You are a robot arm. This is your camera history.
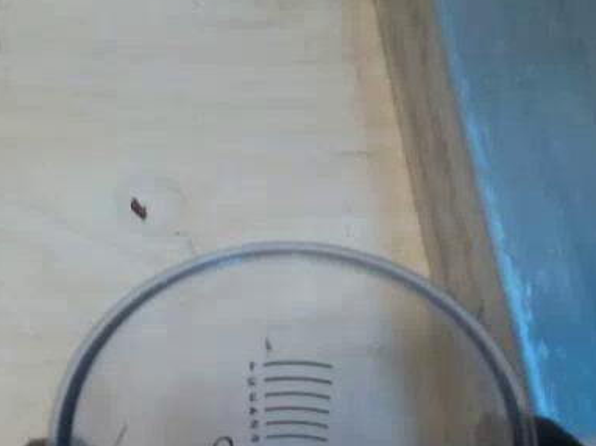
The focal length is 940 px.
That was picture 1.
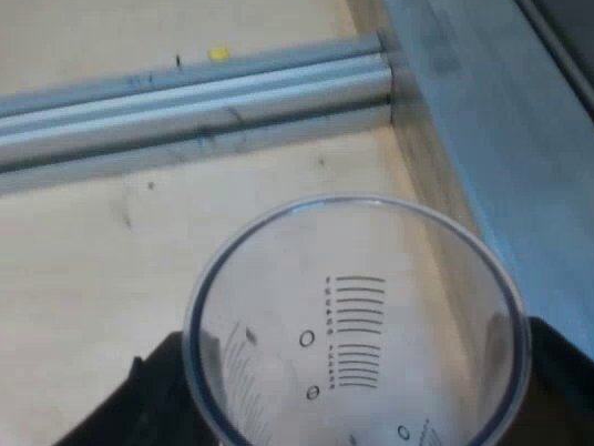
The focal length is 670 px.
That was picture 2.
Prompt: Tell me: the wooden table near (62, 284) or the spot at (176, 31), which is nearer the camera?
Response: wooden table near (62, 284)

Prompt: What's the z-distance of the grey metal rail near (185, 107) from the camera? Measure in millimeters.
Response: 277

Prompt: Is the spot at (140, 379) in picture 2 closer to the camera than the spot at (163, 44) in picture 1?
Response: Yes

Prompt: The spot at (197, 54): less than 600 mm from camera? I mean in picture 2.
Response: Yes

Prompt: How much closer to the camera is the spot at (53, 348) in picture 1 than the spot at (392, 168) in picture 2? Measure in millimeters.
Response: 46

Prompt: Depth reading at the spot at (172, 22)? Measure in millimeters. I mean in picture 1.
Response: 299

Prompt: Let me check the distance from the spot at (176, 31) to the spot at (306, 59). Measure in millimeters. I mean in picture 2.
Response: 105

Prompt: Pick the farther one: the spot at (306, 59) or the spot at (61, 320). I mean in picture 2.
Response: spot at (306, 59)

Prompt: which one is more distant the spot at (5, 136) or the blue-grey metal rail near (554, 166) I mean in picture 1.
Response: spot at (5, 136)

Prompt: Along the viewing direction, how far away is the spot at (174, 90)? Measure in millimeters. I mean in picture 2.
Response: 283

